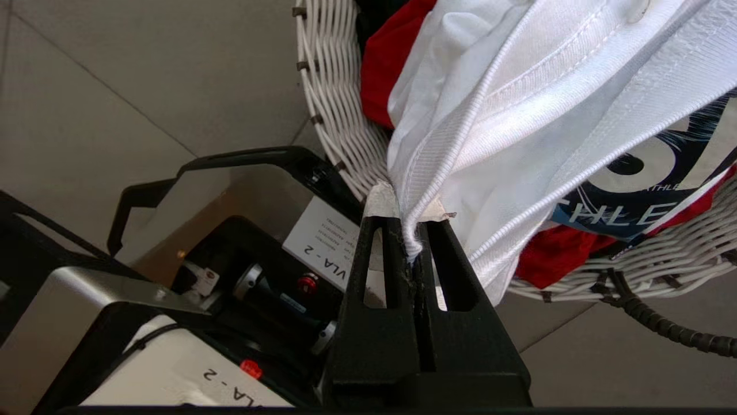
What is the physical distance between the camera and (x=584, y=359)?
0.702 m

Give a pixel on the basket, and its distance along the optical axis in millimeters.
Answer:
(334,86), 311 millimeters

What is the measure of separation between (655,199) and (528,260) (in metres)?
0.090

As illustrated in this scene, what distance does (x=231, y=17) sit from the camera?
61.7 cm

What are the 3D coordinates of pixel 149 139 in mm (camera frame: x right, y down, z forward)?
(-477, -151, 800)

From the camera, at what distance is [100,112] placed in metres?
0.810

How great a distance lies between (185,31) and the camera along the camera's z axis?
2.154 ft

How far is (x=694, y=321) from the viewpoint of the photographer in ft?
1.959

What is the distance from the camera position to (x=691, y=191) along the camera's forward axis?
0.717 feet

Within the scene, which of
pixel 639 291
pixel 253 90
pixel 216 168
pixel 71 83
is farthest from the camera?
pixel 71 83

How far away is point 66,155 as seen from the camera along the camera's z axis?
2.985 ft

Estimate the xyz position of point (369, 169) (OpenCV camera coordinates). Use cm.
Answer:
(-0.1, -3.6, 33.1)

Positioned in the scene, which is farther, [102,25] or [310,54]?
[102,25]

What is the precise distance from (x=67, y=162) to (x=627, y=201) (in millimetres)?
1151

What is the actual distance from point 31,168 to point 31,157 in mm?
40

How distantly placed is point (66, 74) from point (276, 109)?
0.510 meters

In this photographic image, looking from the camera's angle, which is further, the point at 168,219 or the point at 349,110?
the point at 168,219

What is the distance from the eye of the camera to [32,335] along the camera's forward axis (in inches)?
12.21

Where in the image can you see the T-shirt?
(517, 114)
